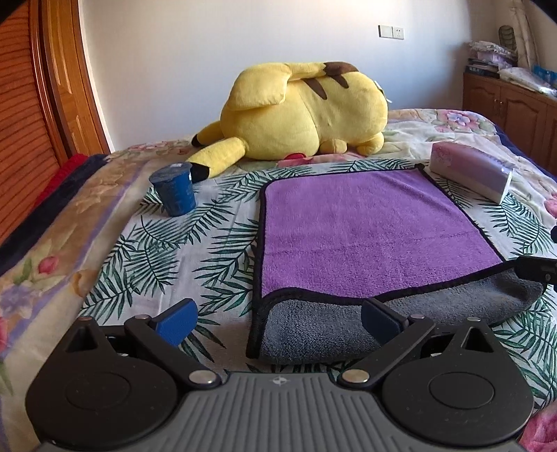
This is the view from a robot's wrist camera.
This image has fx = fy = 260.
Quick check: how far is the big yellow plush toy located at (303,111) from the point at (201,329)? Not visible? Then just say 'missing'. I'd say 18.6 inches.
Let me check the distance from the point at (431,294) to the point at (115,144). It comes to 77.4 inches.
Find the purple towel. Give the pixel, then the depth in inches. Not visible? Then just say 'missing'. (369,229), 11.6 inches
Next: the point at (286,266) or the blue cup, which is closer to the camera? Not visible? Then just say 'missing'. The point at (286,266), by the look of it.
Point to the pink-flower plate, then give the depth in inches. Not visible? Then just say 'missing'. missing
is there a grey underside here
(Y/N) Y
